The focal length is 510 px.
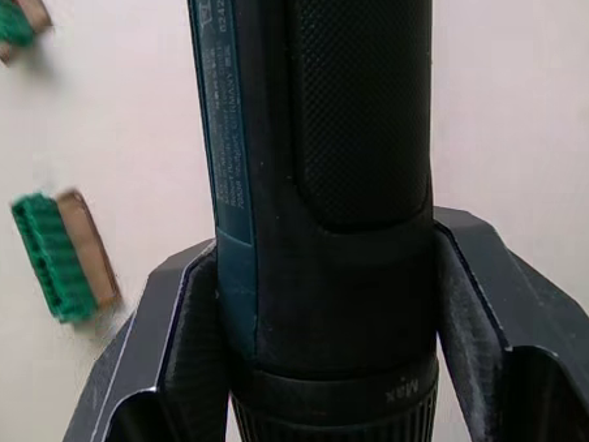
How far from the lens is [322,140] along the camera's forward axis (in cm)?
6.6

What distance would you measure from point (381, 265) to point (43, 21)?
18.3 cm

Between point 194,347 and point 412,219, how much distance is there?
36 millimetres

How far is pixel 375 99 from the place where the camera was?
66 mm

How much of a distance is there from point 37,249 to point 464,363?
0.17 meters

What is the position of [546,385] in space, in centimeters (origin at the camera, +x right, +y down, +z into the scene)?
(3.0, 2.0, 6.2)

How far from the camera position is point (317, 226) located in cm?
6.9

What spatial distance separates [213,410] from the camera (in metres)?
0.08

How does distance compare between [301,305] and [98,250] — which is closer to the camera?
[301,305]

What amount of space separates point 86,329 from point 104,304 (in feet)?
0.04

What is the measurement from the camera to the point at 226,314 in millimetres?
80

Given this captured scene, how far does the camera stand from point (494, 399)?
6.4 cm

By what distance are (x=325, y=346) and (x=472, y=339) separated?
0.02 meters

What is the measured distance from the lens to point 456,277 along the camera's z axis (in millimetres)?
73

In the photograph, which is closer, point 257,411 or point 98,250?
point 257,411

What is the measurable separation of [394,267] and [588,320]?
0.03 m

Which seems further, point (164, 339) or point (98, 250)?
point (98, 250)

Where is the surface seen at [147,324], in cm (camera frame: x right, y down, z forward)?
(-2.1, 1.4, 7.1)

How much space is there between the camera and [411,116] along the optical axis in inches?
2.73

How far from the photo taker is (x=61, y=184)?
191 mm

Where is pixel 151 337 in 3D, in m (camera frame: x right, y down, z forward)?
(-0.019, 0.016, 0.069)
